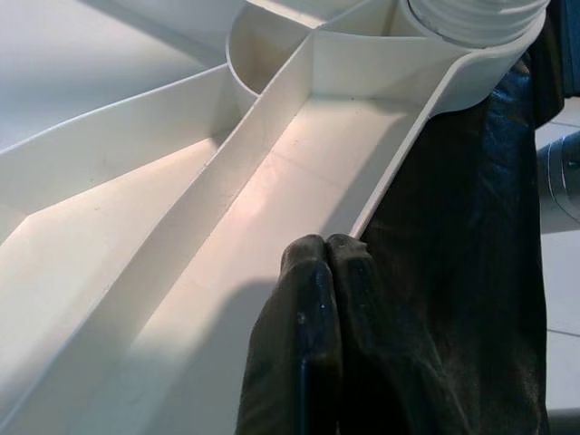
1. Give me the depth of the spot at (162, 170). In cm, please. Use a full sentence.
Relative to the camera, the spot at (162, 170) sits at a depth of 14.5 cm.
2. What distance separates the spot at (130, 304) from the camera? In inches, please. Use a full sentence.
The spot at (130, 304) lies at roughly 4.8 in from the camera.
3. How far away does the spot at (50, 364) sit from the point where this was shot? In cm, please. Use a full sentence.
The distance from the camera to the spot at (50, 364) is 10.4 cm.
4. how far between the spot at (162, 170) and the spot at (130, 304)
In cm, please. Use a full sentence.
Between the spot at (162, 170) and the spot at (130, 304), the distance is 5.3 cm.
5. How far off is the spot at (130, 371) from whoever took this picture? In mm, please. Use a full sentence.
The camera sees the spot at (130, 371) at a depth of 124 mm.
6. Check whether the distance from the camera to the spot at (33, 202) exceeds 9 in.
nope
